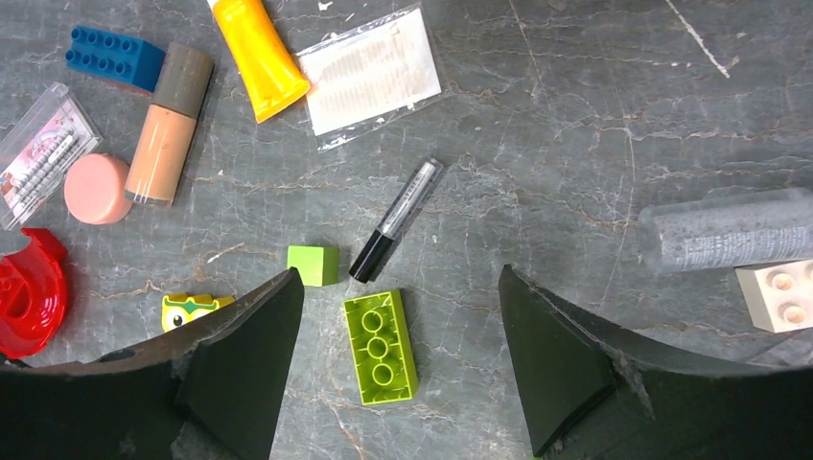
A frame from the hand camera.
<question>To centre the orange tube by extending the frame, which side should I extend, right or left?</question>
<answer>left</answer>
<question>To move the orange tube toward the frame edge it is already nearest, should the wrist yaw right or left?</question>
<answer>right</answer>
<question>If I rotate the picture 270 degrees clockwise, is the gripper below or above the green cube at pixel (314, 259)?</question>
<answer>above</answer>
